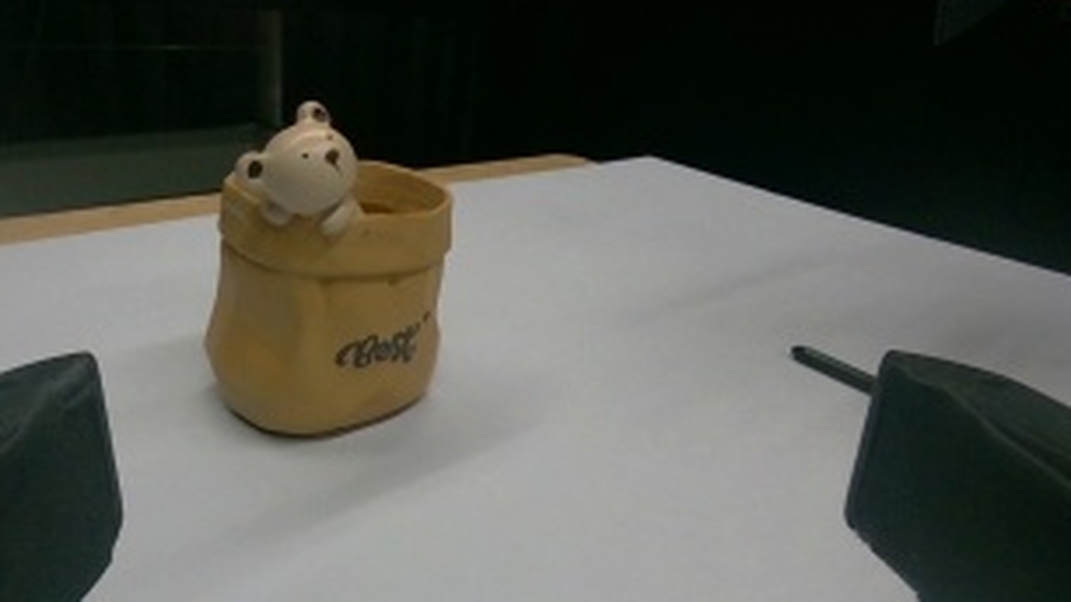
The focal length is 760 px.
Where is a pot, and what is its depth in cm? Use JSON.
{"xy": [327, 313], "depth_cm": 24.0}
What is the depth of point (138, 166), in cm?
176.2
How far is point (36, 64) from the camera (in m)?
1.68
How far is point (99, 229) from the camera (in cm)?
45.3
